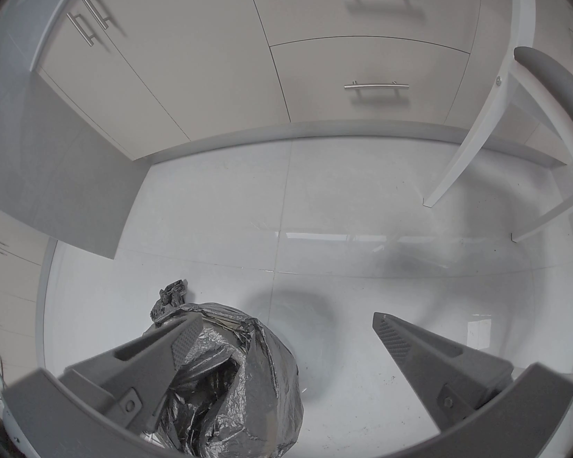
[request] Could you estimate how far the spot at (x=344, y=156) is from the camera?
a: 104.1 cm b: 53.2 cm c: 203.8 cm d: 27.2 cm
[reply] b
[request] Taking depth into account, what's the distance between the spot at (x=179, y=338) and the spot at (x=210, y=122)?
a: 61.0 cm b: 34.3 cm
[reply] a
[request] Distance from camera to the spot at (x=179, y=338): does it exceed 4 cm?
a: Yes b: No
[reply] a
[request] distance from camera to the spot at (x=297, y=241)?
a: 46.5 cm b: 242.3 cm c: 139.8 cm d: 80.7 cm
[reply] a
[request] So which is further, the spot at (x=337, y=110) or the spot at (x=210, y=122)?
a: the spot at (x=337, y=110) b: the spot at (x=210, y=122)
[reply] b
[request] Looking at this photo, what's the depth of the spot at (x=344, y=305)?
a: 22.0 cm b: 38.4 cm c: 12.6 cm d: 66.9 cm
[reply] b
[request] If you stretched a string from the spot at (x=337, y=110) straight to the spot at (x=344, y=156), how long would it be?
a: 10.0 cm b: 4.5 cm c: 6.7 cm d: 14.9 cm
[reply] d
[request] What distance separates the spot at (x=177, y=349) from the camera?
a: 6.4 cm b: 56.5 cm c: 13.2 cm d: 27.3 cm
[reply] a
